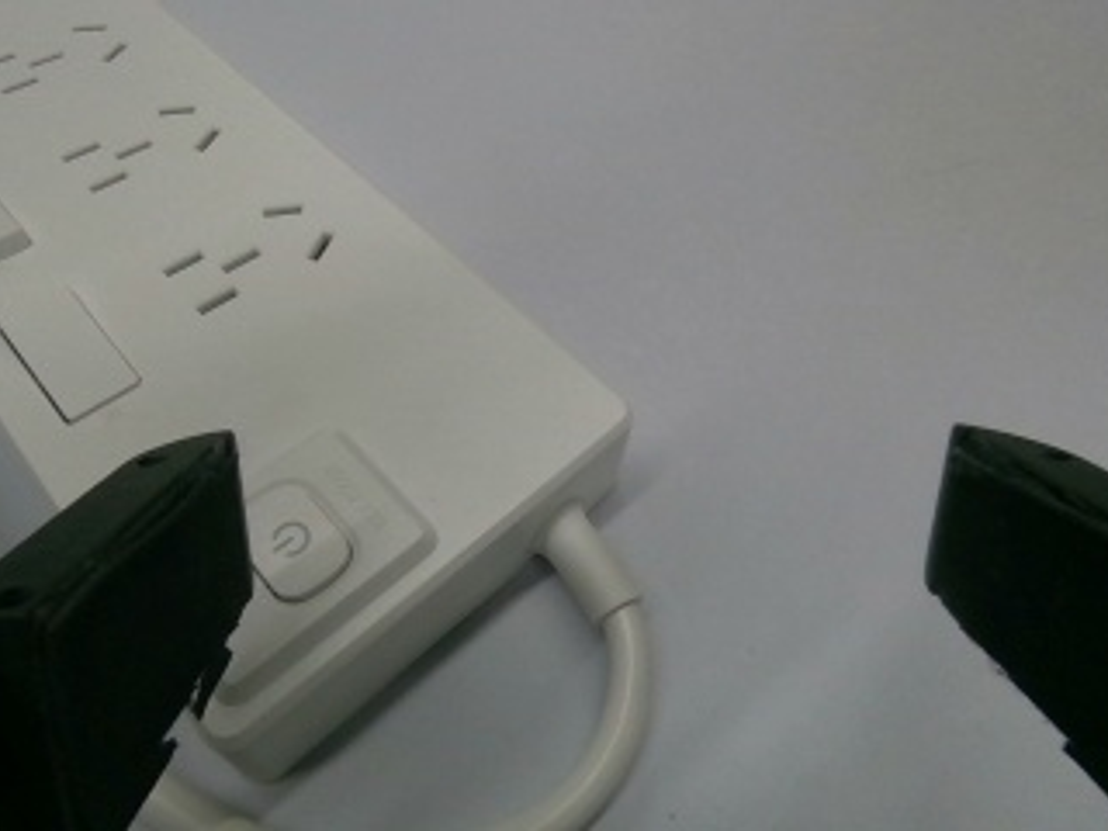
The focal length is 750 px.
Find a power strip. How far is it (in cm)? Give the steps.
Position in the image: (174, 285)
Endpoints: (3, 428), (326, 150)
Size in the image = sqrt((326 - 3)**2 + (428 - 150)**2) = 426 px
Actual size ~ 8.7 cm
Distance from the camera = focal length * actual size / size in the image = 750 * 8.7 / 426 = 15.3 cm
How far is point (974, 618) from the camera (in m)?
0.084
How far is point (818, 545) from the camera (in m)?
0.150
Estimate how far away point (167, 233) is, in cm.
15.2
